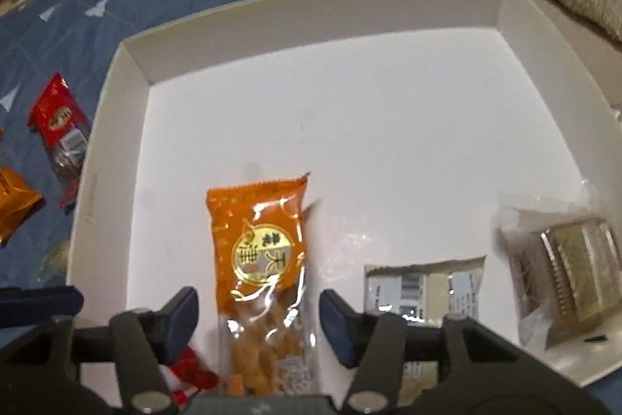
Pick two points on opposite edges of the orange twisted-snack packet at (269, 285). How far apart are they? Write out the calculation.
True size ~ 4.2 cm
Opposite edges: (216, 288), (303, 284)
Apparent size = sqrt((303 - 216)**2 + (288 - 284)**2) = 87 px
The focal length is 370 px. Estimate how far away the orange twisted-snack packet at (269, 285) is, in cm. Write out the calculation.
Depth = focal length * true size / apparent size = 370 * 4.2 / 87 = 17.9 cm
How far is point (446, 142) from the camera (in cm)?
20.4
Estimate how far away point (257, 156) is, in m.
0.231
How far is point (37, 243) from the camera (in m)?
0.253
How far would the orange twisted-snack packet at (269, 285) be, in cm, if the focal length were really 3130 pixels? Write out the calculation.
Depth = focal length * true size / apparent size = 3130 * 4.2 / 87 = 151.1 cm
